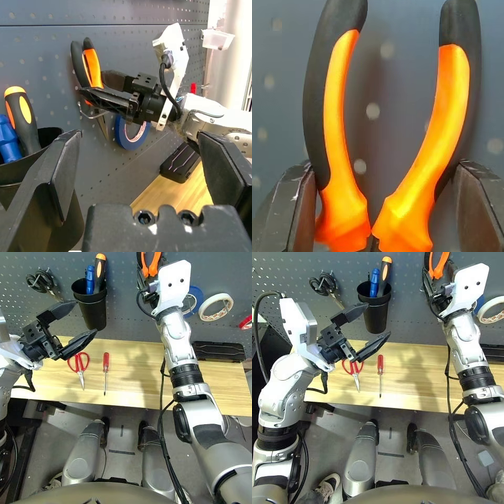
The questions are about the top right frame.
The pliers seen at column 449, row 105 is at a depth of 12.5 cm.
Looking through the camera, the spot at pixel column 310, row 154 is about 12.3 cm away.
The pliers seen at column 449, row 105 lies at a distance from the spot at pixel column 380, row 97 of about 2.9 cm.
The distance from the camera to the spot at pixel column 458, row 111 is 12.4 cm.
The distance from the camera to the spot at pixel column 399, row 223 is 12.0 cm.
